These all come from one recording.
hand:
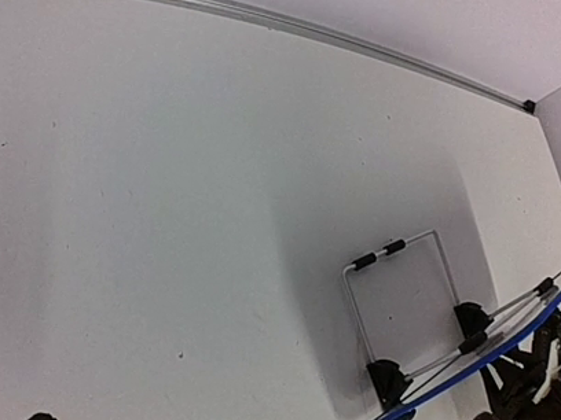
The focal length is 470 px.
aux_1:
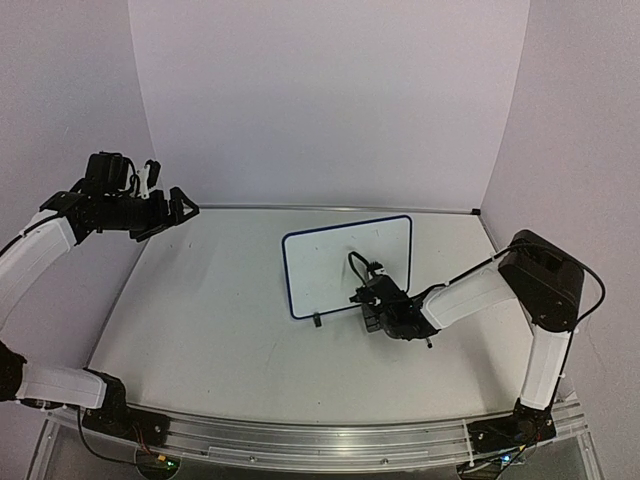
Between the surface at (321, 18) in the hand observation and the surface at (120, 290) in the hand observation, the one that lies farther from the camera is the surface at (321, 18) in the hand observation.
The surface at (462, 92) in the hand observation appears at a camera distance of 73 centimeters.
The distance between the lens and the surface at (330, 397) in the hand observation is 41 centimeters.
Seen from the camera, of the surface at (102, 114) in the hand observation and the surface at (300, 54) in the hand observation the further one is the surface at (300, 54) in the hand observation.
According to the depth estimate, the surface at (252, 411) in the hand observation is 37 centimeters from the camera.
